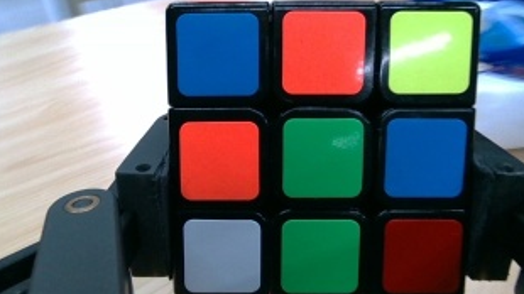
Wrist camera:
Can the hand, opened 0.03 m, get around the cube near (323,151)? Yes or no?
yes
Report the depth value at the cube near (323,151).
7.6 cm
